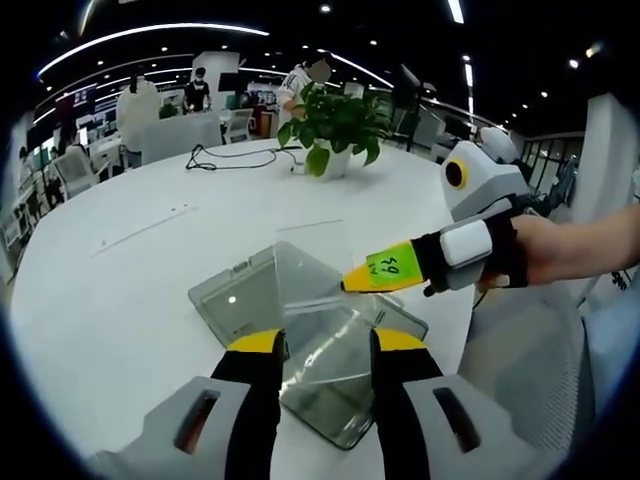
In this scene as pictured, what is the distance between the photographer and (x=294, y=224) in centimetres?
41.5

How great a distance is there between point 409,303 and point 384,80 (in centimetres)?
560.4

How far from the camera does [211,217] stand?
15.38 inches

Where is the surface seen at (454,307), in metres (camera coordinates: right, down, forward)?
(0.213, 0.113, 0.286)

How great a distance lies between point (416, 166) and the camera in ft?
3.779

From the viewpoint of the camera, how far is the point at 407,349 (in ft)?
0.269

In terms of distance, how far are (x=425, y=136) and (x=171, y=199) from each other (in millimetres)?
5395

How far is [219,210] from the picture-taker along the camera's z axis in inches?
16.36

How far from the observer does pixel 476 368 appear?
0.647ft

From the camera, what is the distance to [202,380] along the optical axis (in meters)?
0.054

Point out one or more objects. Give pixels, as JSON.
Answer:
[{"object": "clear dividers", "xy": [318, 335]}]

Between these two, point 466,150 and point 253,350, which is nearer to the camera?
point 253,350

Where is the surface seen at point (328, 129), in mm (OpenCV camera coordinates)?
(10, -306, 535)

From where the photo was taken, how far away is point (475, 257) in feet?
0.331

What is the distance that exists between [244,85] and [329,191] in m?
3.549

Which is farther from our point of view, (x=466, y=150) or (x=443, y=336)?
(x=443, y=336)

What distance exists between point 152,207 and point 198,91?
3.438m

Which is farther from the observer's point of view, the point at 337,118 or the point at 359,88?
the point at 359,88
